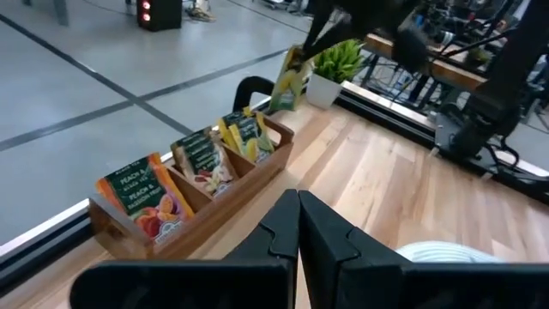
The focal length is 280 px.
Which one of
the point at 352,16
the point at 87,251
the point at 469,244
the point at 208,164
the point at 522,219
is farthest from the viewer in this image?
the point at 522,219

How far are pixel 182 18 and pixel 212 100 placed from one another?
1.91 m

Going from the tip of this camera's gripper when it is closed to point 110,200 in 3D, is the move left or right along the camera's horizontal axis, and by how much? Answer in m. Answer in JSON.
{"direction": "left", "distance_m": 0.154}

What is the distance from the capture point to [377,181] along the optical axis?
455 millimetres

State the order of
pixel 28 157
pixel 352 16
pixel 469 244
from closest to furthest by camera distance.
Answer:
pixel 352 16, pixel 469 244, pixel 28 157

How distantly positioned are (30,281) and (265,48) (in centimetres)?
351.4

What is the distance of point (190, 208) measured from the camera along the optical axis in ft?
0.93

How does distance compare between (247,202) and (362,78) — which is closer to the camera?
(247,202)

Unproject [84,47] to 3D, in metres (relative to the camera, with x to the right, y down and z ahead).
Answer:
(-1.613, -0.916, 2.307)

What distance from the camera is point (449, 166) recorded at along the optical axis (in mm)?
558

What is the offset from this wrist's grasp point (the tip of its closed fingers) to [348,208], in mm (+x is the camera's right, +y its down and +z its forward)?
(91, 53, 278)

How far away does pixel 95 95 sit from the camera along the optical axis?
1803mm

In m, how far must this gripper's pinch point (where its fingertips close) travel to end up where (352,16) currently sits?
0.18

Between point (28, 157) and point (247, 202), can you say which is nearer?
point (247, 202)

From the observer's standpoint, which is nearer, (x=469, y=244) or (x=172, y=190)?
(x=172, y=190)

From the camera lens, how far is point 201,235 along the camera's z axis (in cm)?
27.7

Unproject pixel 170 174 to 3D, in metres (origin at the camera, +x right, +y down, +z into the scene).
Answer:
(-0.112, 0.019, 0.291)

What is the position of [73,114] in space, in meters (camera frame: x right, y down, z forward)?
(-1.182, -0.245, 1.599)

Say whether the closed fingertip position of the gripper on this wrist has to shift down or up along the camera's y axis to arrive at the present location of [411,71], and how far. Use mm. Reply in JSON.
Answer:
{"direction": "up", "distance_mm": 104}

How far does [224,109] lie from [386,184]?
1.80 m

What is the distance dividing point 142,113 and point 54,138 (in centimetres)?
50.5

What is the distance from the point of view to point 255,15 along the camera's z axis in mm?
4600

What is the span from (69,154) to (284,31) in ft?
12.31

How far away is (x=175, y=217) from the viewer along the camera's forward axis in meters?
0.27

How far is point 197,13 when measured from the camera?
3817mm

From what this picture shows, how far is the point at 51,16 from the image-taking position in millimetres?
2613

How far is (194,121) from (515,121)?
1.71m
